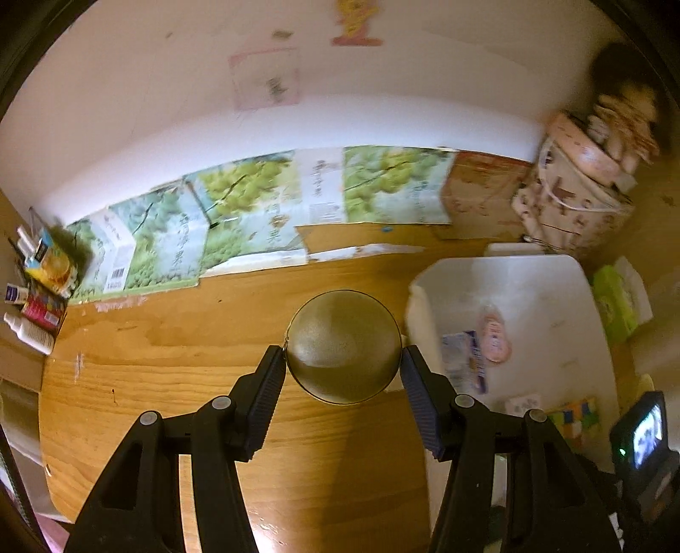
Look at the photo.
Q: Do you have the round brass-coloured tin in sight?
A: yep
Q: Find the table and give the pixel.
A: x=170, y=362
